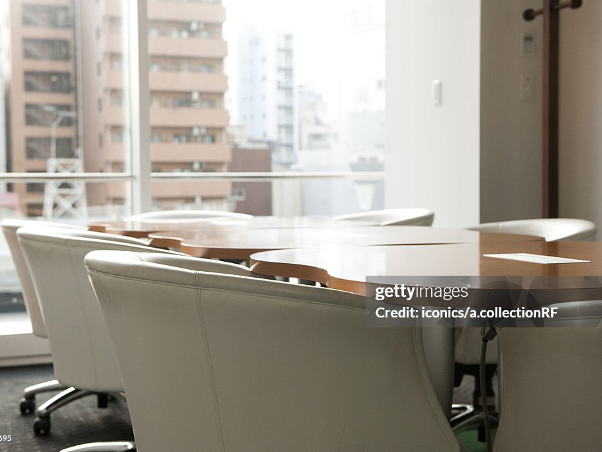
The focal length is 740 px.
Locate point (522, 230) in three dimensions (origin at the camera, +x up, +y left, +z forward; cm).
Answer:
(-2, -87, 291)

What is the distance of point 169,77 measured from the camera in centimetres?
454

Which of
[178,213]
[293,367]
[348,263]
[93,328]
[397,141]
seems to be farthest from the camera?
[397,141]

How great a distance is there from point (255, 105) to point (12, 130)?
1.51 m

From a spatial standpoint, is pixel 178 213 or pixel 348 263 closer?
pixel 348 263

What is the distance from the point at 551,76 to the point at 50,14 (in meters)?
2.76

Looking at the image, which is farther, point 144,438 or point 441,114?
point 441,114

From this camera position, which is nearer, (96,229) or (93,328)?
(93,328)

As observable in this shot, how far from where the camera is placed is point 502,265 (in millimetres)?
1549

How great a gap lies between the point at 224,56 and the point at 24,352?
216 centimetres

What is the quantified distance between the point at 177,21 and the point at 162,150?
31.4 inches

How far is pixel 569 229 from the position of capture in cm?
269

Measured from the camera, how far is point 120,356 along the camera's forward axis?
133cm

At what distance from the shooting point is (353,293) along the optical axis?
1.17 m

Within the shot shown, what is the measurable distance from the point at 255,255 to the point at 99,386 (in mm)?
713

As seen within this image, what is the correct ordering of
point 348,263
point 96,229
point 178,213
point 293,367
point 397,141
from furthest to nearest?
point 397,141, point 178,213, point 96,229, point 348,263, point 293,367

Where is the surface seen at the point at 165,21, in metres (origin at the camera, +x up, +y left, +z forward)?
(1.25, 0.83, 4.53)

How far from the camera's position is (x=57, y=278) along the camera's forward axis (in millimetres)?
2168

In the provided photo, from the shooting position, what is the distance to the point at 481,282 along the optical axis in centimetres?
133

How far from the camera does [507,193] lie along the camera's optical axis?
13.2 ft

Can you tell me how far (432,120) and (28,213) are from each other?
2.35 meters

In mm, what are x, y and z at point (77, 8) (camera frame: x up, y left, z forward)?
(1242, 1278, 4235)

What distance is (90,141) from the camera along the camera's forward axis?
429 centimetres
